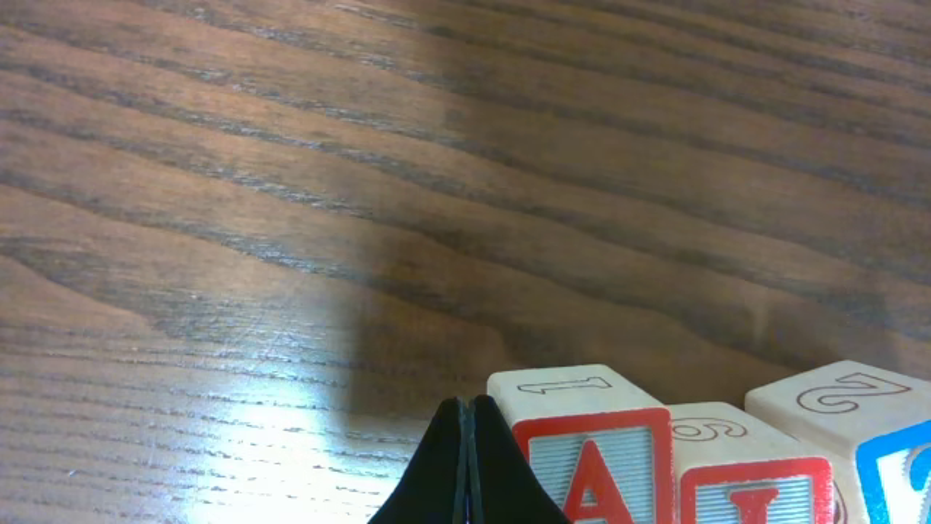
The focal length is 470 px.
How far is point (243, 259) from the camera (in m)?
0.106
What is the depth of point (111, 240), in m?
0.104
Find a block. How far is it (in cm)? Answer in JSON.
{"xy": [589, 424], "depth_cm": 8.1}
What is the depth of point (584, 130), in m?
0.111
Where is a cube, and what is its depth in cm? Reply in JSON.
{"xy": [754, 478], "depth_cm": 8.5}
